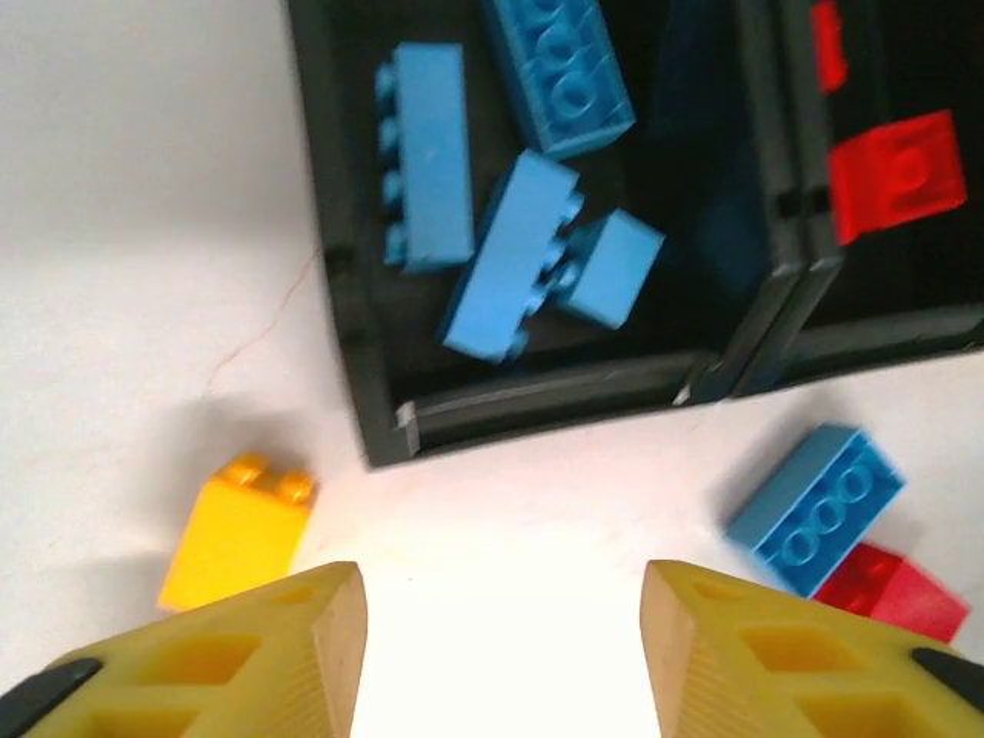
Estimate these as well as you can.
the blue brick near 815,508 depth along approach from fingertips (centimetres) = 11.1
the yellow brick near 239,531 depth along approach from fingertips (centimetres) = 6.6
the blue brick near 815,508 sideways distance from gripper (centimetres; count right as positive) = 11.8
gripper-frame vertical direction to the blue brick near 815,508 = down
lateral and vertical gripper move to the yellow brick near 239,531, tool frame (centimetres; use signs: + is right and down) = -7.5, 4.5
